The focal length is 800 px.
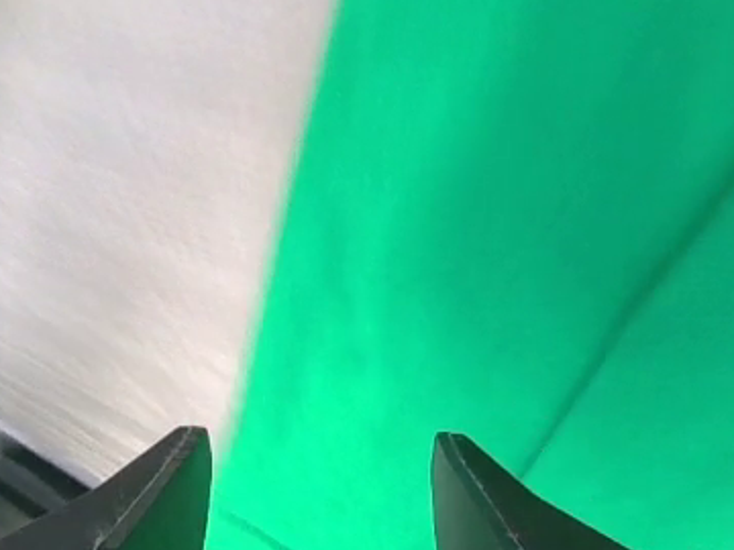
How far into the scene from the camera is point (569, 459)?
0.625 ft

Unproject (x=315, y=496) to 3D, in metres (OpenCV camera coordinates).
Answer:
(-0.016, 0.068, 0.239)

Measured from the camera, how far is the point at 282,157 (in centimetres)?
21.0

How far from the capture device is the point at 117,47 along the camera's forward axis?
8.92 inches

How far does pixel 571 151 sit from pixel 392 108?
42mm

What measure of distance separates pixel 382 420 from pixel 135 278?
0.093 m

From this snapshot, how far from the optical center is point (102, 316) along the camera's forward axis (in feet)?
0.864

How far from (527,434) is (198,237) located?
108 millimetres

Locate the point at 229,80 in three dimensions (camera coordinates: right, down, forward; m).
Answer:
(-0.036, -0.050, 0.212)

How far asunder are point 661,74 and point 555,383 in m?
0.071

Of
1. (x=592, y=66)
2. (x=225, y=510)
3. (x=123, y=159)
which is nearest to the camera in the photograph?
(x=592, y=66)

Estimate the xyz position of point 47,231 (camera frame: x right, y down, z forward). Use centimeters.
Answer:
(-10.7, -1.5, 26.4)

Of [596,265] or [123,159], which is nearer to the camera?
[596,265]

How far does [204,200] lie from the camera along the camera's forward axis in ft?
0.746

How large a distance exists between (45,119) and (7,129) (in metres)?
0.020

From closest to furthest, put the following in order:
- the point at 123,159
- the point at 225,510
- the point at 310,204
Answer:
1. the point at 310,204
2. the point at 123,159
3. the point at 225,510

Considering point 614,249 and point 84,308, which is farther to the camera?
point 84,308

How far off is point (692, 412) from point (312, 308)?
0.098 m

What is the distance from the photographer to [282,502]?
0.808 feet

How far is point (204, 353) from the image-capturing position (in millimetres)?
246

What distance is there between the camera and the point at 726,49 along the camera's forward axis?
152mm

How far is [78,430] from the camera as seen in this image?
289mm

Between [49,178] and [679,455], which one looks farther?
[49,178]
